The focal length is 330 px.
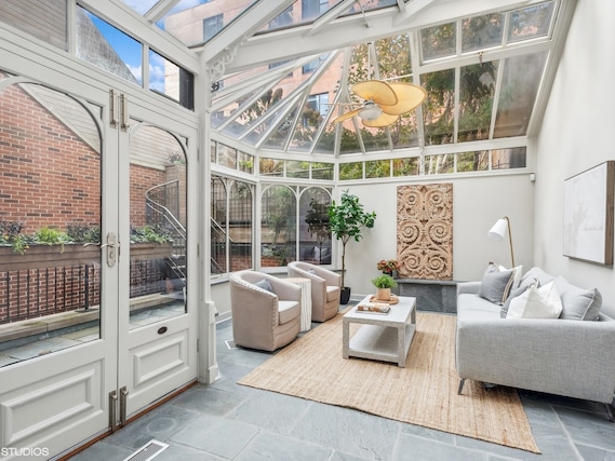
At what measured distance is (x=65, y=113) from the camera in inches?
79.1

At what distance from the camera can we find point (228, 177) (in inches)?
214

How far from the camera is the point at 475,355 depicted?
2636 mm

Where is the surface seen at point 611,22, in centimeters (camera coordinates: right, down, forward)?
(258, -177, 285)

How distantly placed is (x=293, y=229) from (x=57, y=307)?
4810 millimetres

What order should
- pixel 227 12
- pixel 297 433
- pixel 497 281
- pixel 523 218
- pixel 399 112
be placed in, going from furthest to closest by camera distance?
pixel 523 218 → pixel 497 281 → pixel 399 112 → pixel 227 12 → pixel 297 433

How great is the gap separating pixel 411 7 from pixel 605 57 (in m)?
1.79

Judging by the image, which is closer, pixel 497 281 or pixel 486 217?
pixel 497 281

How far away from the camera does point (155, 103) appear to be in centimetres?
256

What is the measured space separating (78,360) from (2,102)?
1.50m

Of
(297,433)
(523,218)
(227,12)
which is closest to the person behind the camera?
(297,433)

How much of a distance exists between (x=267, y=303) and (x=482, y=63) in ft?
14.4

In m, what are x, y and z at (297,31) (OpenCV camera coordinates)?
(-0.10, -1.97, 3.30)

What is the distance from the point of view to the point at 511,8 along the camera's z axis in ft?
11.5

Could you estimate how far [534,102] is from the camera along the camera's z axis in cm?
504

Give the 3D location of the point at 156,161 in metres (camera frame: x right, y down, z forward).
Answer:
(-1.18, -0.54, 2.60)

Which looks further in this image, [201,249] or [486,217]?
[486,217]

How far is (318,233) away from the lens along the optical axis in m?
6.76

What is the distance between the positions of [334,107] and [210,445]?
16.5 ft

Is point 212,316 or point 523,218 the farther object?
point 523,218

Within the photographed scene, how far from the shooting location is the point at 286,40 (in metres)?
3.33

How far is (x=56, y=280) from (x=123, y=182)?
74cm

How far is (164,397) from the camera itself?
8.57 ft
